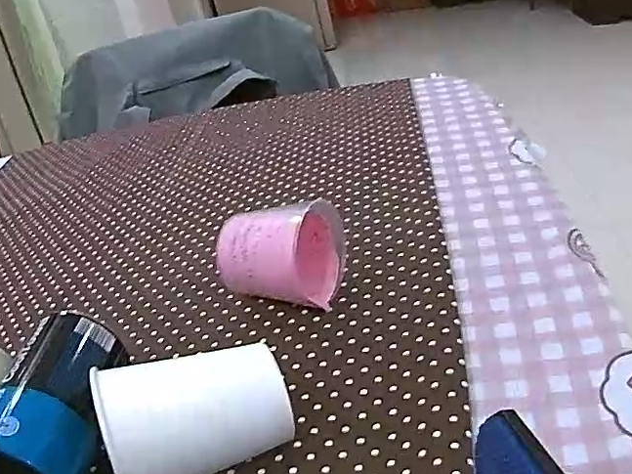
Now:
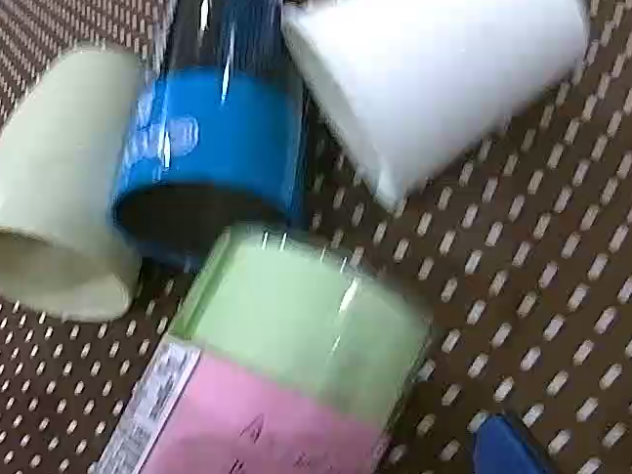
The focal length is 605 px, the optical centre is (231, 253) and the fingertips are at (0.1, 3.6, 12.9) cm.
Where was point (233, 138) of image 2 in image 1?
[43, 440]
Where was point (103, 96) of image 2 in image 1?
out of view
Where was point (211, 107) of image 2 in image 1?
[33, 415]
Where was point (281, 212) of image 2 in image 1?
out of view
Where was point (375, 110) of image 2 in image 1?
[119, 456]
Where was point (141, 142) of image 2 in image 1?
out of view
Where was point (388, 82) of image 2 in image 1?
[134, 439]
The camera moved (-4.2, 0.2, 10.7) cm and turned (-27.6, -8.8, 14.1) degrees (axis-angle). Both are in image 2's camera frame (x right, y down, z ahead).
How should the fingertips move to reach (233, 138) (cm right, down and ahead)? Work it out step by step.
Same point in image 1: (43, 440)
Lens distortion: too large to triangulate
Depth ~ 18.5 cm
Right of the camera = (x - centre x) * depth / focal length = (233 - 231) * 18.5 / 605 = 0.1 cm
Down from the camera = (y - centre y) * depth / focal length = (138 - 253) * 18.5 / 605 = -3.5 cm
From the fingertips = (right, down, depth) - fingertips = (0.1, -3.5, 18.5) - (0.1, 3.6, 12.9) = (0.0, -7.1, 5.6) cm
Between the fingers? no
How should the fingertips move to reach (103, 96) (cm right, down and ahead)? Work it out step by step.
Same point in image 1: out of view, so can't triangulate
Depth ~ 23.5 cm
Right of the camera ~ -5.2 cm
Down from the camera ~ -6.4 cm
From the fingertips = (right, down, depth) - fingertips = (-5.2, -6.4, 23.5) - (0.1, 3.6, 12.9) = (-5.3, -10.0, 10.6) cm
Between the fingers? no
